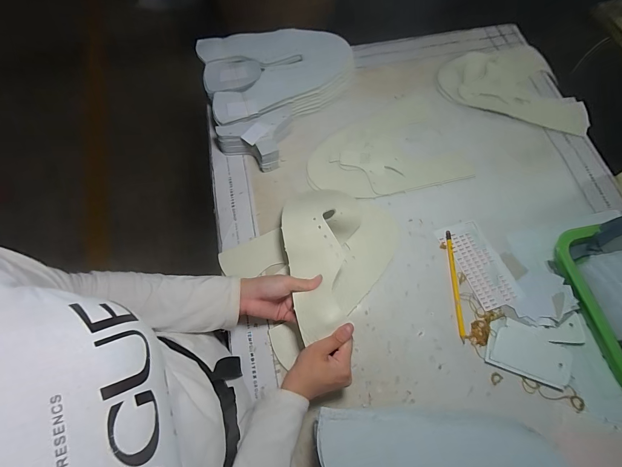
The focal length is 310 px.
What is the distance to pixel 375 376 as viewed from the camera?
0.451m

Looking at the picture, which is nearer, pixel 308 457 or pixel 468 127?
pixel 308 457

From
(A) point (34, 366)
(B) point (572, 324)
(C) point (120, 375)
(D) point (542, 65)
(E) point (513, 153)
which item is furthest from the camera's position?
(D) point (542, 65)

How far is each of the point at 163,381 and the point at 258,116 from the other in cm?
46.3

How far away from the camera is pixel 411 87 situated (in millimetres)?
657

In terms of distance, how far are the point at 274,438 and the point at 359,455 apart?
0.102 m

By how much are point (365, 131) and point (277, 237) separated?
27.2 centimetres

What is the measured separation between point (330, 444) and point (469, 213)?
421 millimetres

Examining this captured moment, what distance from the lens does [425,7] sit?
62.86 inches

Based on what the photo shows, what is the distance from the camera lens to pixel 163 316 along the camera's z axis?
1.276ft

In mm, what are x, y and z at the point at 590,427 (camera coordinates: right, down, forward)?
(383, 266, 426)

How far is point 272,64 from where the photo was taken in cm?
60.8

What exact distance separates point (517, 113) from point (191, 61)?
173.6 centimetres

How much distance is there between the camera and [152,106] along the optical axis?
191.6 centimetres

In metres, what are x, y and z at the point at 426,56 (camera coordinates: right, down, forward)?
(0.255, -0.390, 0.684)

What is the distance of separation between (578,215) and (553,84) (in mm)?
310

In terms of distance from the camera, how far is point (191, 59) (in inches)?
68.94

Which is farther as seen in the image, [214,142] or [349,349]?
[214,142]

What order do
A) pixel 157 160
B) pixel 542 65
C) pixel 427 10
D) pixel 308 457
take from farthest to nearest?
pixel 157 160 > pixel 427 10 > pixel 542 65 > pixel 308 457

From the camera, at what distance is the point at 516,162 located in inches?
22.78

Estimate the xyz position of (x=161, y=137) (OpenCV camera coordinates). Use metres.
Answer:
(-0.951, -0.610, 1.968)

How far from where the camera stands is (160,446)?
0.654ft

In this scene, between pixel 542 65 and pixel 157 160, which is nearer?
pixel 542 65
